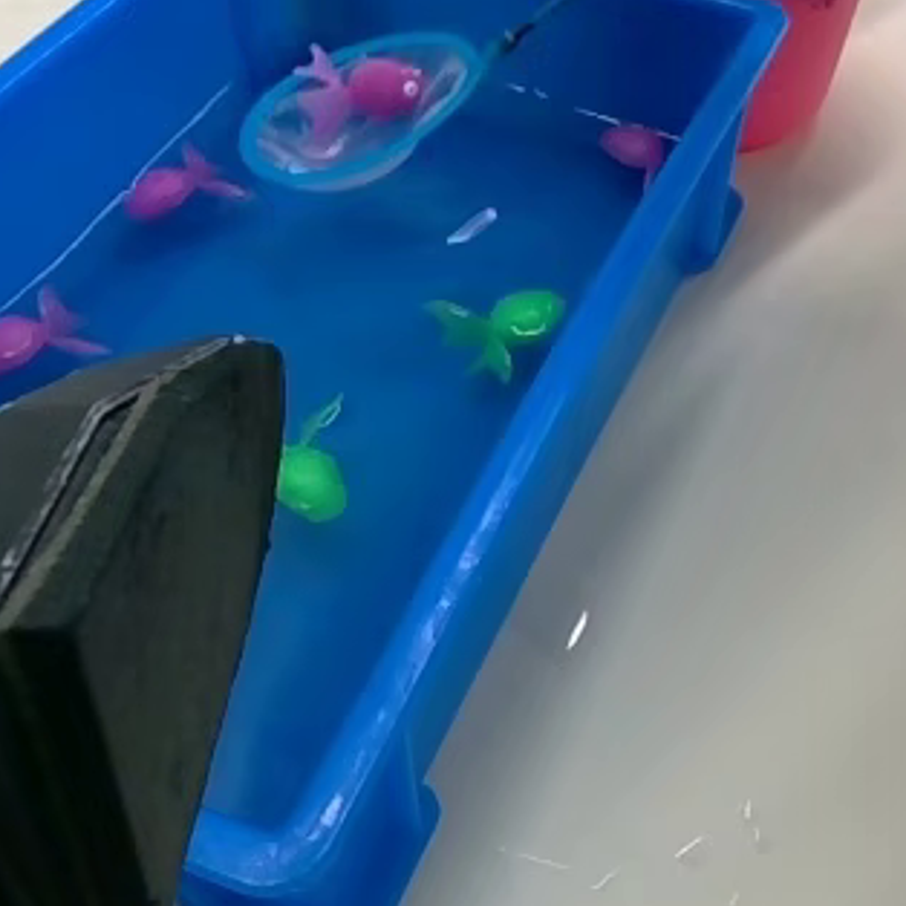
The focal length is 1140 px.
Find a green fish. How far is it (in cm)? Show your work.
Position in the image: (523, 321)
Edges: (496, 308), (505, 383)
Apparent size = sqrt((505 - 496)**2 + (383 - 308)**2) = 76 px
Actual size ~ 2.3 cm
Depth = focal length * actual size / apparent size = 1140 * 2.3 / 76 = 34.5 cm
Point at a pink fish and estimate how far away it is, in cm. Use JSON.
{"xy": [10, 339], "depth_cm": 31.0}
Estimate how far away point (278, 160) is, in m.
0.356
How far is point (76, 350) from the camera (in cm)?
32.4
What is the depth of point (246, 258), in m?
0.360
